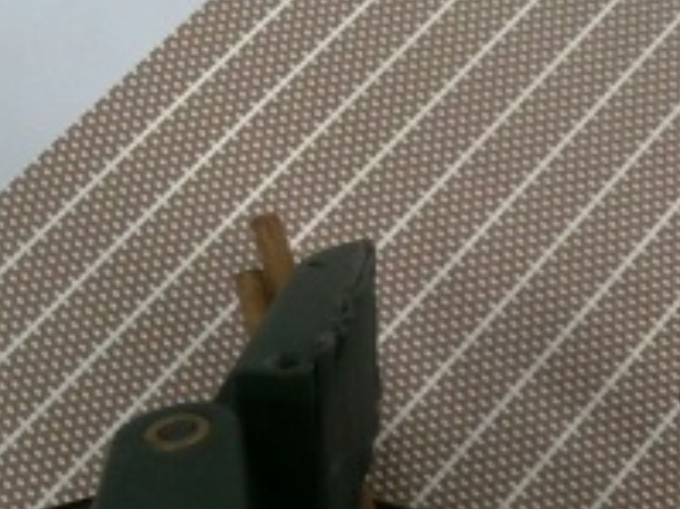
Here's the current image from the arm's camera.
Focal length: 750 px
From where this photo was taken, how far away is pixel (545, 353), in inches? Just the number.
5.5
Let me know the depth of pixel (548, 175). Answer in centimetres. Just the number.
14.6
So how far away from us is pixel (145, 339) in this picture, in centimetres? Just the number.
15.1
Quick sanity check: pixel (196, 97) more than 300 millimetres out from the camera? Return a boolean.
False
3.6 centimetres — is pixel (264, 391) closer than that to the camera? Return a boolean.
False
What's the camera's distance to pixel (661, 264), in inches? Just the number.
5.5
